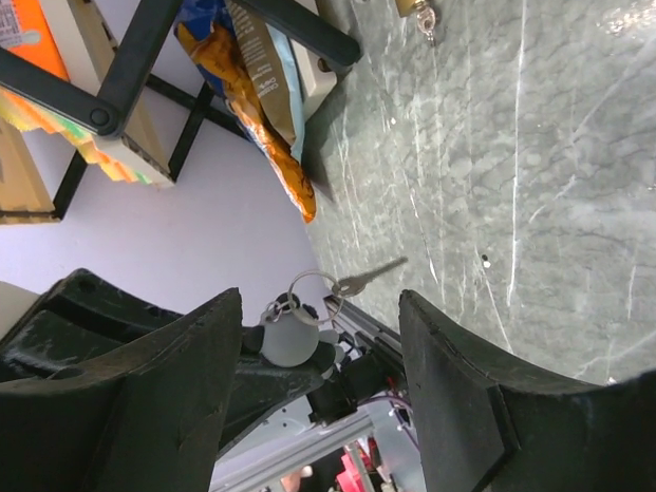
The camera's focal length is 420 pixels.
Of the pair the surface at (14, 109) and the surface at (642, 148), the one farther out is the surface at (14, 109).
For the surface at (69, 145) versus the surface at (445, 242), the deeper object is the surface at (69, 145).
Of the surface at (73, 238) and the surface at (554, 396), the one with the larger depth is the surface at (73, 238).
From the lens, the surface at (572, 41) is about 18 cm away.
The estimated distance from the surface at (572, 41) to the surface at (14, 109) is 40 cm.
Measured in 3D, the distance from the surface at (73, 238) to the surface at (69, 145) is 17 cm.
